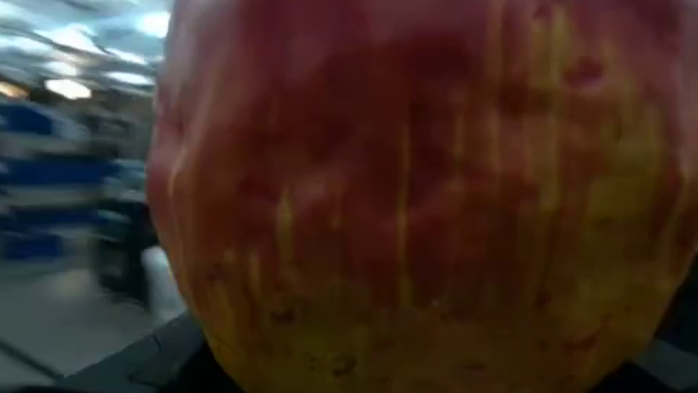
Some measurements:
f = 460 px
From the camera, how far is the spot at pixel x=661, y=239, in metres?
~0.062 m.
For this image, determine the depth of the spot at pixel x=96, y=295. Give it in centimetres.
~402.2 cm.
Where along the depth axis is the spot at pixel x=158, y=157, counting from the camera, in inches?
~2.8 in.
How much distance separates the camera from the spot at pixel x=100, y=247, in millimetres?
~3998 mm.
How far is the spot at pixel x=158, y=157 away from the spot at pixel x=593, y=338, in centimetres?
~7.0 cm.
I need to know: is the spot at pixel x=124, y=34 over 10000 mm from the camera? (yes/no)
No.
